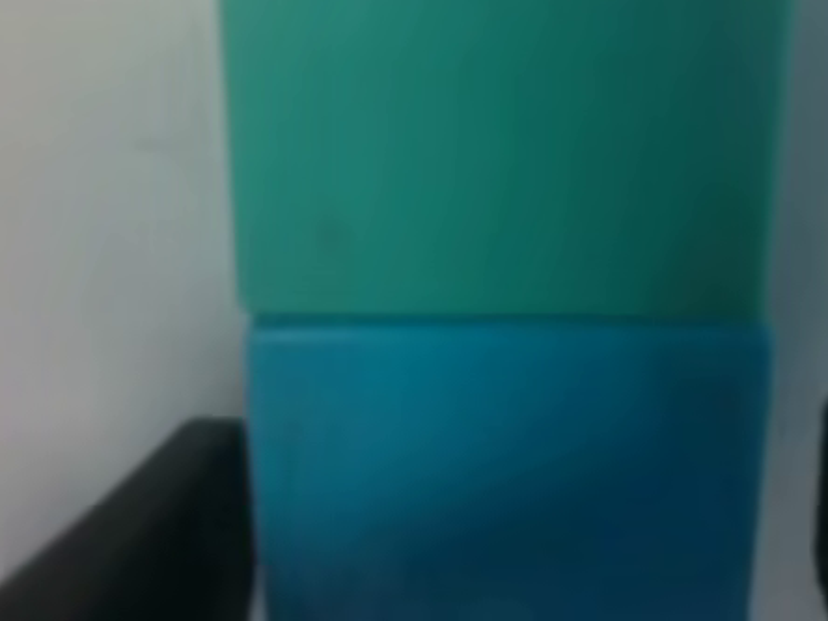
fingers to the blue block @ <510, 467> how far 0.029 metres
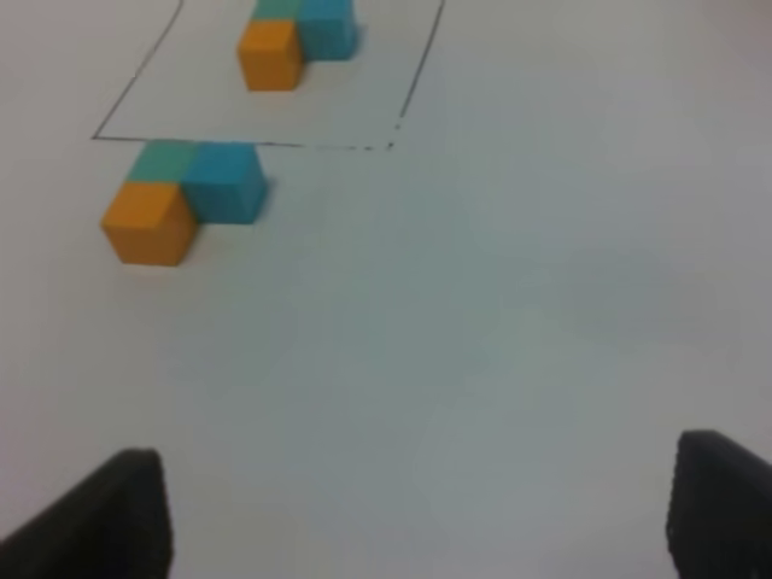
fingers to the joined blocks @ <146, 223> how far 0.381 metres
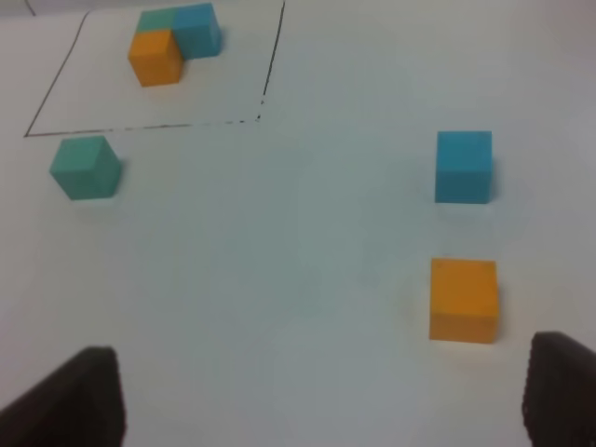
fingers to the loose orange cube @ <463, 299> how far 0.254 metres
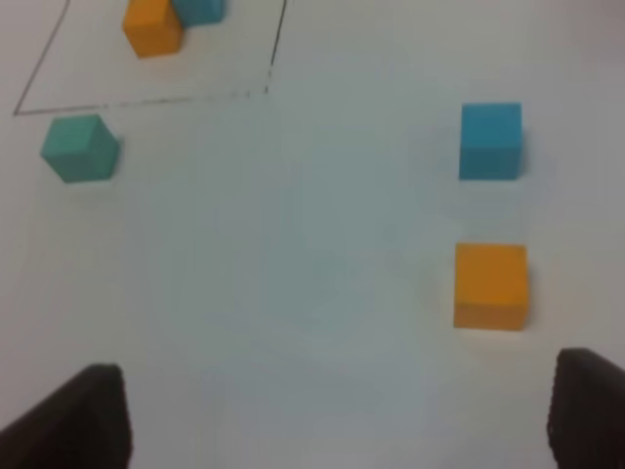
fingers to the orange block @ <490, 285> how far 0.244 metres
